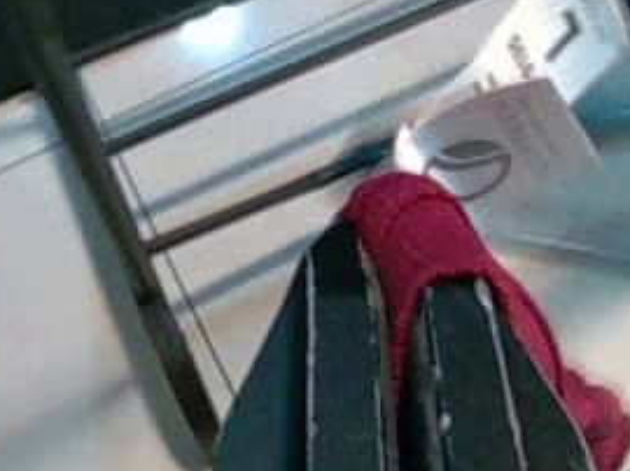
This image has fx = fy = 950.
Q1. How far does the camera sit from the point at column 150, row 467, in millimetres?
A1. About 814 millimetres.

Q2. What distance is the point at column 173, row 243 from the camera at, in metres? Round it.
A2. About 0.89 metres.

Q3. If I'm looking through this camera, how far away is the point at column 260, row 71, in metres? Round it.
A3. About 0.99 metres.

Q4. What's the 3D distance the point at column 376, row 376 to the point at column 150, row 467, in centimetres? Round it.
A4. About 77 centimetres.

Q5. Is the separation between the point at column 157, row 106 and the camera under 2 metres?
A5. Yes.

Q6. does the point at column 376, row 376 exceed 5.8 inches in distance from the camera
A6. No.

